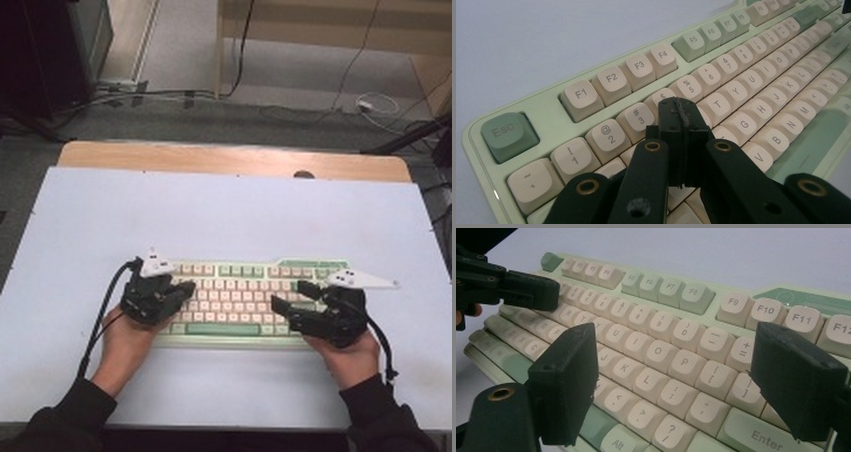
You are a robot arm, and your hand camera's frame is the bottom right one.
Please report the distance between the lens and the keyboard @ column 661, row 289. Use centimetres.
~17.9 centimetres
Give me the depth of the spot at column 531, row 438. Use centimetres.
~5.5 centimetres
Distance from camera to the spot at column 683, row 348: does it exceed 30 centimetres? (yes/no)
no
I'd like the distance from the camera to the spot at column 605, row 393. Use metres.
~0.153 metres
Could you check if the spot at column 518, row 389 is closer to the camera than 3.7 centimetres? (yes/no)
no
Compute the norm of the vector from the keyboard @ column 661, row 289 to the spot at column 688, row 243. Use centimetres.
~11.6 centimetres
